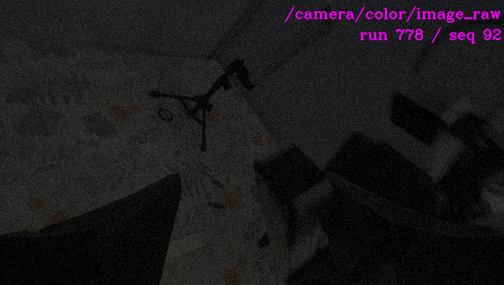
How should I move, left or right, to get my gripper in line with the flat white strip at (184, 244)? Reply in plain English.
In this image, the flat white strip at (184, 244) sits on the gripper's left.
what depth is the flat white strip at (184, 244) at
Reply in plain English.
The depth of the flat white strip at (184, 244) is 46.4 cm.
